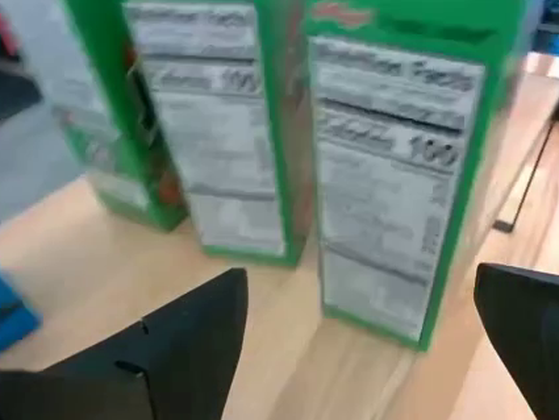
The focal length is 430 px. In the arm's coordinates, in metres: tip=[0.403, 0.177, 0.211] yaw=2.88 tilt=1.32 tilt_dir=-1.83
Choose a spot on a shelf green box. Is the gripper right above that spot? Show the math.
Shelf green box: at (420, 34)
Going straight down, the gripper lands at: (356, 401)
Error right in the image ≈ 0.011 m
Error up in the image ≈ 0.005 m
Image right, in the arm's axes = (cos(yaw), sin(yaw)) = (cos(2.88), sin(2.88)) = (-0.966, 0.259)
Image up, in the arm's axes = (-sin(yaw), cos(yaw)) = (-0.259, -0.966)
Move = error right × image right + error up × image up = 0.011 × (-0.966, 0.259) + 0.005 × (-0.259, -0.966) = (-0.012, -0.002) m
Target = tip + move = (0.403, 0.177) + (-0.012, -0.002) = (0.391, 0.175) m
Length of the move = √((-0.012)² + (-0.002)²) = 0.012 m
Lined up (within 0.02 m)? 0.012 < 0.02, so yes
